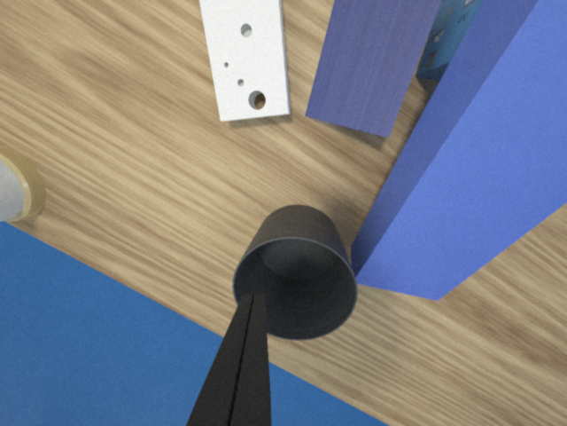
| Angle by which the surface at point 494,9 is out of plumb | 0° |
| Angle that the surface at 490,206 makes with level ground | 24° |
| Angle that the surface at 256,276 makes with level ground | 87° |
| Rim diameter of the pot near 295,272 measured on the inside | 10.4 centimetres |
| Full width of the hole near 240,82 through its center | 0.6 centimetres |
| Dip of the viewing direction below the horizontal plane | 68° |
